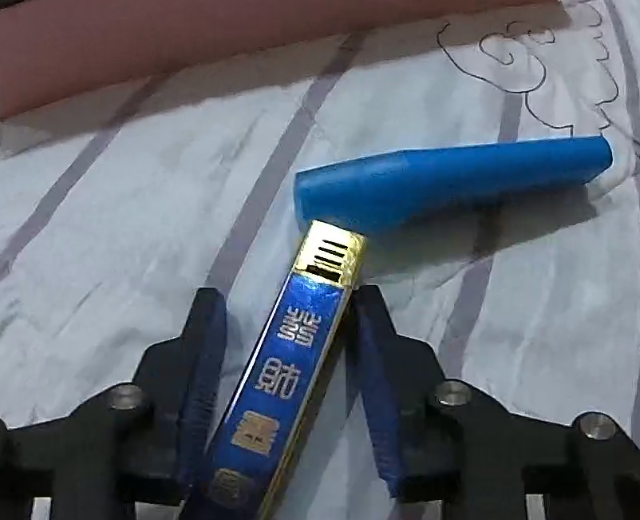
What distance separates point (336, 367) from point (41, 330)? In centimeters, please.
7.6 cm
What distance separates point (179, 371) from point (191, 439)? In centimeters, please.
1.4 cm
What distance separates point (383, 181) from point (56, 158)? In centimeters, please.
10.7 cm
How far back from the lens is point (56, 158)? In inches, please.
5.7 in
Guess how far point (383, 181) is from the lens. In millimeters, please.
120 mm
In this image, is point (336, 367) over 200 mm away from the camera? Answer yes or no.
No
